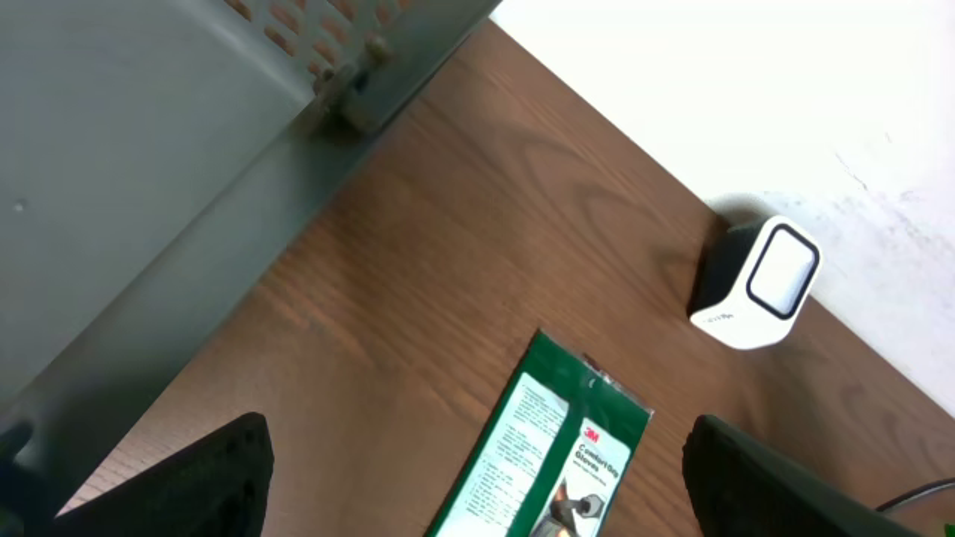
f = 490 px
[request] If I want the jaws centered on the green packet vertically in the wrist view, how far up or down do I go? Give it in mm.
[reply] down: 248 millimeters
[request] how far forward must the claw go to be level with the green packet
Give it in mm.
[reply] about 221 millimeters
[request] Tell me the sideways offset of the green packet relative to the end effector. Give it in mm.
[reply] right: 56 millimeters
